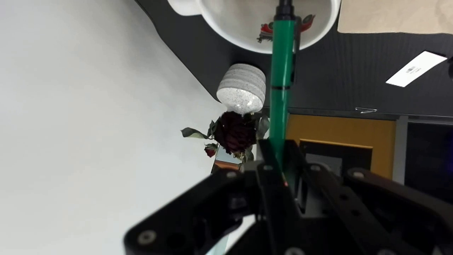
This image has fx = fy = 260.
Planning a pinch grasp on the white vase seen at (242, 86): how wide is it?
70 millimetres
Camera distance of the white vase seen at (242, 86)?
374 millimetres
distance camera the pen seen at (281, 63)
142 millimetres
